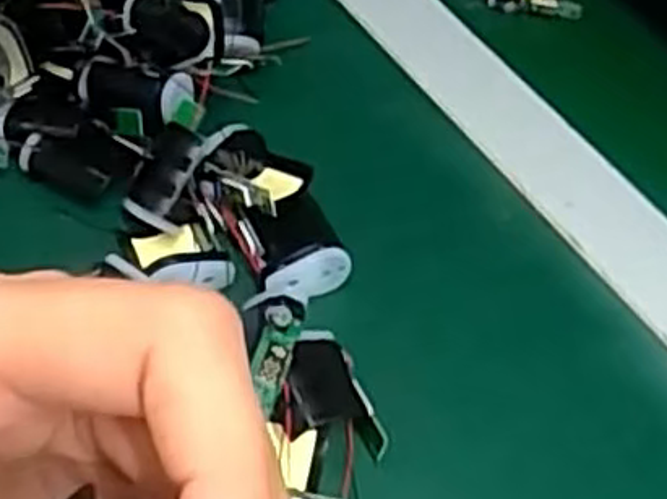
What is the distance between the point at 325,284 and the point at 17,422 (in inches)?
10.55

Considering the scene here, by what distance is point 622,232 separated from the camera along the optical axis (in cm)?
43.7

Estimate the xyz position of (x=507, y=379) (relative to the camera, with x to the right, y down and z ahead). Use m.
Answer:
(0.066, 0.050, 0.384)

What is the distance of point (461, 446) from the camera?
369mm

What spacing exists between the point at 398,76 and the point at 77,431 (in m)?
0.368

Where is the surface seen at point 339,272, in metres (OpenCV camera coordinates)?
(0.003, 0.009, 0.405)

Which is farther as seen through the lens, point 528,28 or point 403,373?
point 528,28

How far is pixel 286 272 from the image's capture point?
392 millimetres

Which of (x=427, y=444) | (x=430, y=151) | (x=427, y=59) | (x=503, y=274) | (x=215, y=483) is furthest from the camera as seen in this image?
(x=427, y=59)

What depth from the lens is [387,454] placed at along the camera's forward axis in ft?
1.193

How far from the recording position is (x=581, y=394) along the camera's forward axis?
1.262 ft

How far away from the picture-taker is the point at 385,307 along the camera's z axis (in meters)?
0.404

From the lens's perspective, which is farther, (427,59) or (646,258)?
(427,59)

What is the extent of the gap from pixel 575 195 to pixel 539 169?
22 mm

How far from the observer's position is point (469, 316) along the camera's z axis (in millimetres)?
400

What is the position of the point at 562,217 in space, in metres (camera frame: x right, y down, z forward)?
(0.102, -0.014, 0.442)

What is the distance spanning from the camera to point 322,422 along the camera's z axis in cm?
35.6

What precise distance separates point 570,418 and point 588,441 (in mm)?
10

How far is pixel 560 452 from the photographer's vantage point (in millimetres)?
370

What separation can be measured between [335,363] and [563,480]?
0.093 m

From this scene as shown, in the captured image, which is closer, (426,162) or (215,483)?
(215,483)

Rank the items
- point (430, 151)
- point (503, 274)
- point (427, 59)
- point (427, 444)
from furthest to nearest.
point (427, 59)
point (430, 151)
point (503, 274)
point (427, 444)

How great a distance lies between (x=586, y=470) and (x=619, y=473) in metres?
0.012
